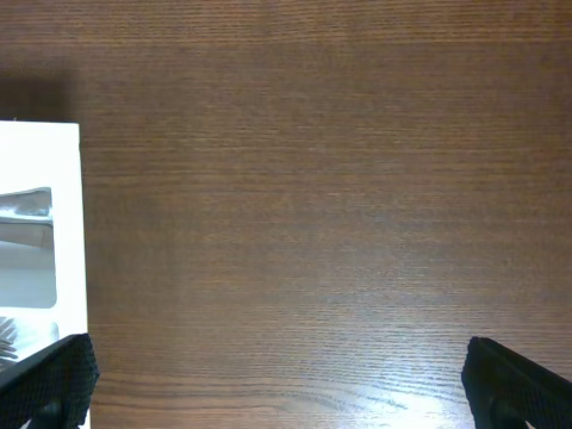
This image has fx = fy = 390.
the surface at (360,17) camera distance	0.270 metres
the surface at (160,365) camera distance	0.294 metres
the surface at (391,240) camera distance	0.289 metres
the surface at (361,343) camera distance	0.297 metres
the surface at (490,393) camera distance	0.085 metres
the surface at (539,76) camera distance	0.279 metres
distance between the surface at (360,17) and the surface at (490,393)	0.256 metres
